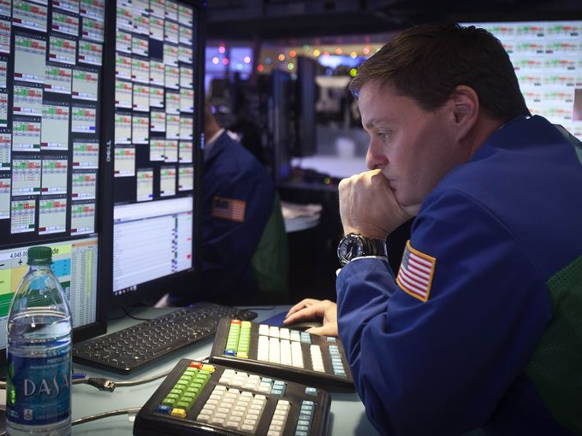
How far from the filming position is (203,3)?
72.0 inches

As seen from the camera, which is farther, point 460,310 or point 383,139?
point 383,139

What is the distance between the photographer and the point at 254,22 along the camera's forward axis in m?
7.21

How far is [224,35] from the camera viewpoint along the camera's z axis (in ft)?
25.7

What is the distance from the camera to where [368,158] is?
1.22 m

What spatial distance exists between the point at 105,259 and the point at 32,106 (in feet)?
1.22

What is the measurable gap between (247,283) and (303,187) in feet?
7.40

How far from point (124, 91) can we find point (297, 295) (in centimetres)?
253

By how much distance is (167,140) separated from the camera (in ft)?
5.65

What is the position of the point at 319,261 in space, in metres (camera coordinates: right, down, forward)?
(0.19, 0.28, 4.00)

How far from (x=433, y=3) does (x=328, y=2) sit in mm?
1268

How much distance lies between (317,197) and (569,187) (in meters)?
3.63

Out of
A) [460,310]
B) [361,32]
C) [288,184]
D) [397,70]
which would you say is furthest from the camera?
[361,32]

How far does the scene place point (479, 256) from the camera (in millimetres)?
838

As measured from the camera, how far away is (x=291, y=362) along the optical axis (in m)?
1.23

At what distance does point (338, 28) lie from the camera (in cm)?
738

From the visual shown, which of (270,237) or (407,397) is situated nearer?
(407,397)

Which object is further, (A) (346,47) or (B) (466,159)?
(A) (346,47)

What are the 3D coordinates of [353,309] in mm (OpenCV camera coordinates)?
(107, 159, 1069)

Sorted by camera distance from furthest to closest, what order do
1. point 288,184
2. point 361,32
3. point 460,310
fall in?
point 361,32 → point 288,184 → point 460,310

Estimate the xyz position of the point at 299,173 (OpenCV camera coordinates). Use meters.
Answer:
(0.07, -0.37, 5.23)

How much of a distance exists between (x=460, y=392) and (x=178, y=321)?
86 centimetres

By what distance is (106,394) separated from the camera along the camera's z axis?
1145 mm
